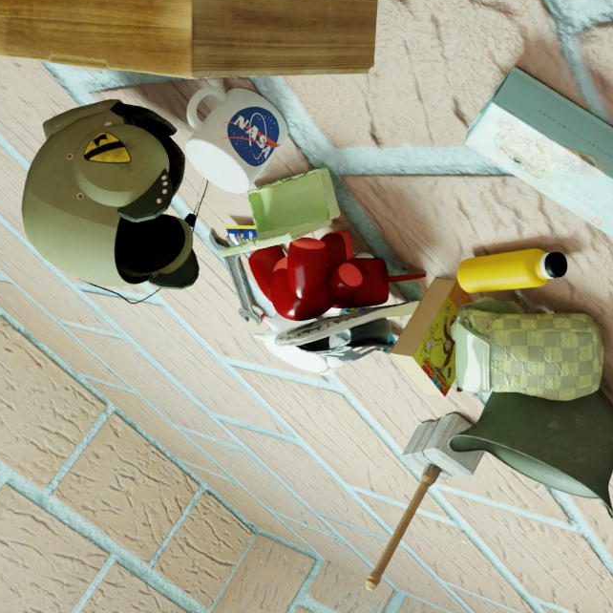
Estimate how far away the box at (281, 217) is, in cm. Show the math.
Edges: (220, 250), (341, 212)
True size ≈ 16.5 cm
Size in the image = √((341 − 220)² + (250 − 212)²) = 127 px
Focal length ≈ 880 px
Depth = focal length × true size / size in the image = 880 × 16.5 / 127 = 114.3 cm
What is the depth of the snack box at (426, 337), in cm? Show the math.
Edges: (446, 278), (422, 393)
True size ≈ 15.4 cm
Size in the image = √((446 − 422)² + (393 − 278)²) = 117 px
Depth = focal length × true size / size in the image = 880 × 15.4 / 117 = 115.8 cm
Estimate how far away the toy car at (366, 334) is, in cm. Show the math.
Edges: (339, 348), (394, 337)
True size ≈ 8.8 cm
Size in the image = √((394 − 339)² + (348 − 337)²) = 56 px
Depth = focal length × true size / size in the image = 880 × 8.8 / 56 = 138.3 cm
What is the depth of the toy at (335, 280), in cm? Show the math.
Edges: (273, 307), (424, 275)
True size ≈ 20.8 cm
Size in the image = √((424 − 273)² + (307 − 275)²) = 154 px
Depth = focal length × true size / size in the image = 880 × 20.8 / 154 = 118.9 cm
